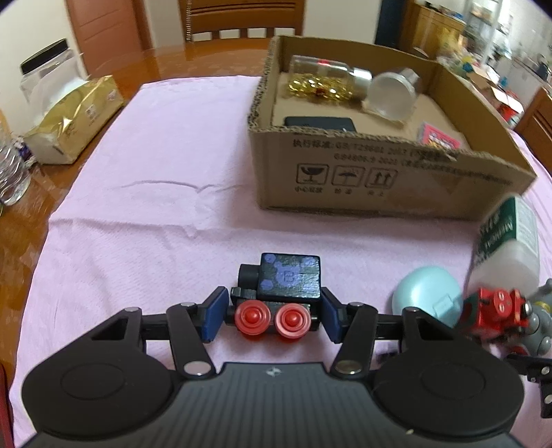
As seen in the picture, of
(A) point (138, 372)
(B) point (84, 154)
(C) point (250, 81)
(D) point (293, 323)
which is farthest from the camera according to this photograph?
(C) point (250, 81)

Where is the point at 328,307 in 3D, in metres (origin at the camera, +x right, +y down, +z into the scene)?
(0.027, 0.037, 0.118)

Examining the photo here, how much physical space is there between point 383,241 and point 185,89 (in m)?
0.324

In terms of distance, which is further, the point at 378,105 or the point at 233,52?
the point at 233,52

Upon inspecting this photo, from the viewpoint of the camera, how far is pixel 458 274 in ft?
0.553

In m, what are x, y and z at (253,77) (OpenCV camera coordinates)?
(-0.028, -0.225, 0.323)

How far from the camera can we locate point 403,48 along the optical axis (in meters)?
2.638

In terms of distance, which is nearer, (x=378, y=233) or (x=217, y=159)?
(x=378, y=233)

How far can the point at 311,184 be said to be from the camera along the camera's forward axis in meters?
0.170

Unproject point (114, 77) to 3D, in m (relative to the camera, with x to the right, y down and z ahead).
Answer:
(-0.323, -0.314, 0.378)

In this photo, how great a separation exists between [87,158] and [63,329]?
0.203 meters

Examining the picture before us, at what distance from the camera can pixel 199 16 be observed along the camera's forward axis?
0.537m

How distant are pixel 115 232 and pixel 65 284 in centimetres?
6.6

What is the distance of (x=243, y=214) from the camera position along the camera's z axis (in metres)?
0.196

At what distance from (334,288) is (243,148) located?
0.154 meters

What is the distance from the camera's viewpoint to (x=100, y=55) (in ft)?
3.416

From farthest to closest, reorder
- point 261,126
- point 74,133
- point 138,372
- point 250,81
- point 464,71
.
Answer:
point 464,71, point 250,81, point 74,133, point 261,126, point 138,372

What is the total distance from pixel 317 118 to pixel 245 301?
18.1 cm

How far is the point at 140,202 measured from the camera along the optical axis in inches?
7.97

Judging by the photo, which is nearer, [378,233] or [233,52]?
[378,233]

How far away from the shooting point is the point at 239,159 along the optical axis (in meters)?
0.228

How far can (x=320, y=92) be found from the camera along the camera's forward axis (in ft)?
0.853
